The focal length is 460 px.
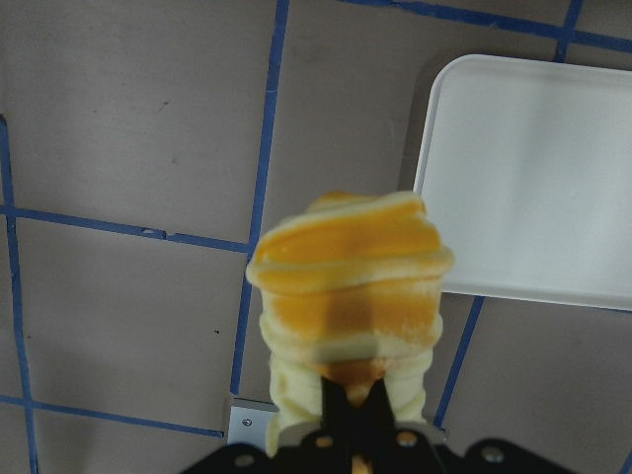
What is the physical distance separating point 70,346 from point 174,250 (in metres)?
0.176

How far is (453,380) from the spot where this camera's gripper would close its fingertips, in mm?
390

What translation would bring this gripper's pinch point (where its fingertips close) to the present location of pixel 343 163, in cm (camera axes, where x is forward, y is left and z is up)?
(26.6, -1.2, 12.6)

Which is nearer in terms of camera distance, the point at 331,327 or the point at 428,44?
the point at 331,327

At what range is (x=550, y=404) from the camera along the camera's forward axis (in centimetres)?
51.7

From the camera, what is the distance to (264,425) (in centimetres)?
53.2

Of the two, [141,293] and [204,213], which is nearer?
[204,213]

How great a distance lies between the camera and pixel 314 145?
42.1cm

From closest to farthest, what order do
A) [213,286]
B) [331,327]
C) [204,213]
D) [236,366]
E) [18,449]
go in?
1. [331,327]
2. [204,213]
3. [213,286]
4. [236,366]
5. [18,449]

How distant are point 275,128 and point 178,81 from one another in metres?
0.093

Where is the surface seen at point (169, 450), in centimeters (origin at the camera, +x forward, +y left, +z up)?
(56.1, 18.2, -26.2)

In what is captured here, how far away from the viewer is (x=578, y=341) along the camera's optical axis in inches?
19.14

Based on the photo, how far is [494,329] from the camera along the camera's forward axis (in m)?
0.484

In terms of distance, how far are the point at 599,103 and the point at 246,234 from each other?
0.341m

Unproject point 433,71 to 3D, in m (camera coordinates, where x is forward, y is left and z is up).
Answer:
(0.394, -0.099, 0.142)

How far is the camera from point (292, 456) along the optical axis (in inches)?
4.33

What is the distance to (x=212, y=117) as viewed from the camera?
41.4cm

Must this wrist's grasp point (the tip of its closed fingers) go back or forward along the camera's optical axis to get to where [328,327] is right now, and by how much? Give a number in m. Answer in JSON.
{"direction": "back", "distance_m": 0.022}

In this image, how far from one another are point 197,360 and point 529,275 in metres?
0.364

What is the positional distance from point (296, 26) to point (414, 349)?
0.325m

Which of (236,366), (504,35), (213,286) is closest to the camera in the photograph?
(504,35)

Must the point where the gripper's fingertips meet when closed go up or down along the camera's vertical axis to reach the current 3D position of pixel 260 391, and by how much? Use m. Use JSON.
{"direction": "down", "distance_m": 0.119}

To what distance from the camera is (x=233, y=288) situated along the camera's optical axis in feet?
1.566

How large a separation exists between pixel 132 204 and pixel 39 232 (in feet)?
0.346

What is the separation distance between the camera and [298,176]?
43.2 cm

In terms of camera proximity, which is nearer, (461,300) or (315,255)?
(315,255)

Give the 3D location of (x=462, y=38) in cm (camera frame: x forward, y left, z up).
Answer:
(38.4, -12.1, 16.7)
